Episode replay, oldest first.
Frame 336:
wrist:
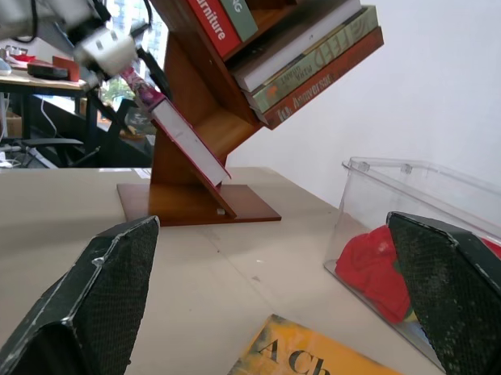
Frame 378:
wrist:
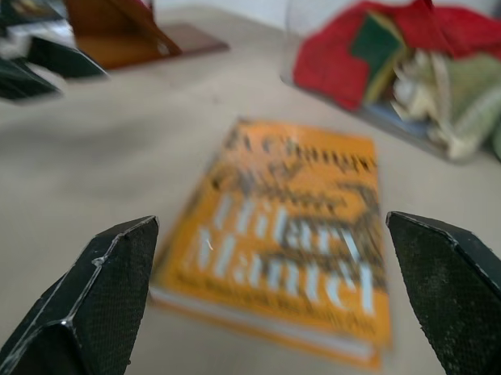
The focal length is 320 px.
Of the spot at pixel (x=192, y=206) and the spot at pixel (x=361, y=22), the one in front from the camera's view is the spot at pixel (x=192, y=206).
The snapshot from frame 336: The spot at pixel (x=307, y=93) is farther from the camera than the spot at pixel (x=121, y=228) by 44.1 cm.
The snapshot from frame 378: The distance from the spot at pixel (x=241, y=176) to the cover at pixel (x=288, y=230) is 7.3 cm.
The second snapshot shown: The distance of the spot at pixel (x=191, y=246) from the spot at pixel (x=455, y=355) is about 17.8 cm.
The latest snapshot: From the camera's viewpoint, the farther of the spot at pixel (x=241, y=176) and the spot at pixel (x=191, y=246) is the spot at pixel (x=241, y=176).
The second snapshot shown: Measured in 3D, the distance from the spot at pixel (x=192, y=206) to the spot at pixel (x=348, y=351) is 14.9 cm.
